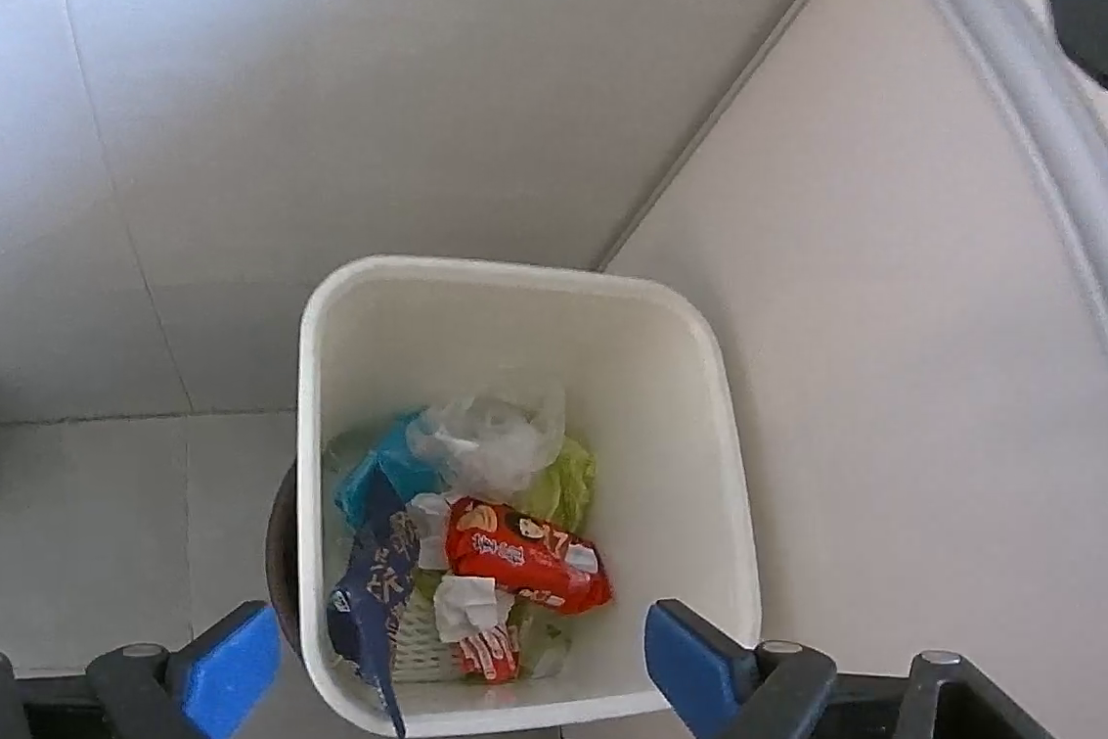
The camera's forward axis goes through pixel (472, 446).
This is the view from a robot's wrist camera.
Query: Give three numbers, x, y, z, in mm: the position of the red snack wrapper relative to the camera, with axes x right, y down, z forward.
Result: (32, 68, 405)
